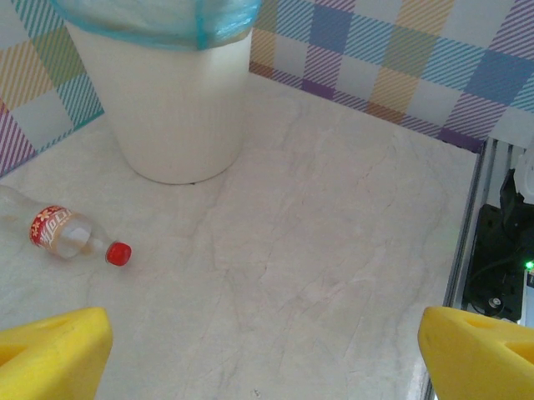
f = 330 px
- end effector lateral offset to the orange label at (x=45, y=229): Left: 28cm.
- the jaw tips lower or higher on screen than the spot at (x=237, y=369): Higher.
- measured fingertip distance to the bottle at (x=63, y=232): 42cm.
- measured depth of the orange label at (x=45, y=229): 42cm.
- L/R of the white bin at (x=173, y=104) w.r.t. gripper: Left.
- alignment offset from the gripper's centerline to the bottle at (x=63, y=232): Left: 26cm, then down: 15cm.
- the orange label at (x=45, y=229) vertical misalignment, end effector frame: Down: 15cm.
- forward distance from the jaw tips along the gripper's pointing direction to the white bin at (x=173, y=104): 38cm.
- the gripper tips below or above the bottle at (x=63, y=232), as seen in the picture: Below.
